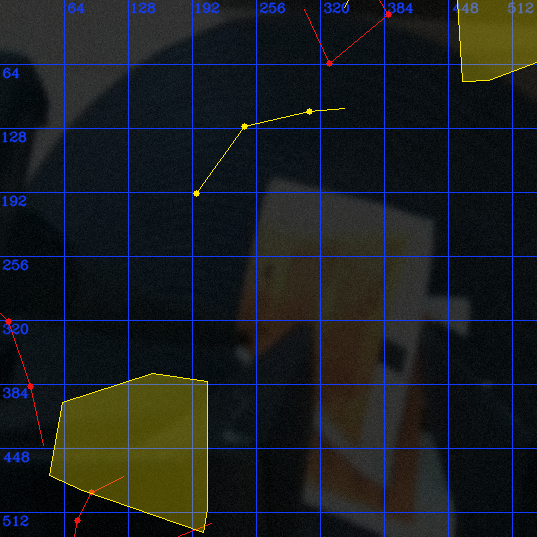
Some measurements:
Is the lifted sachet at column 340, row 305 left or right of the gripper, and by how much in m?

Roughly 0.008 m left.

